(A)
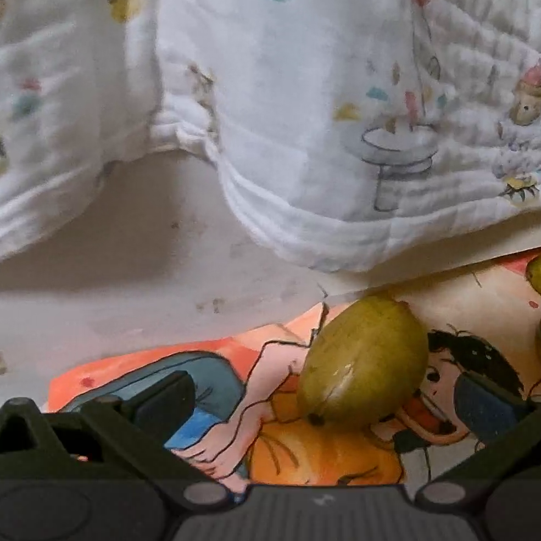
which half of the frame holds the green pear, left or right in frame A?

right

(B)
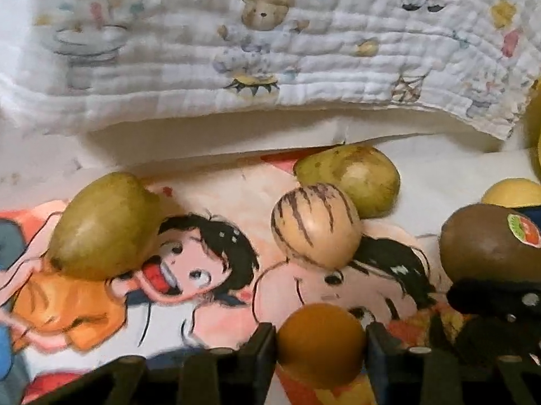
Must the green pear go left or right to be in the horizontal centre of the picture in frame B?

right

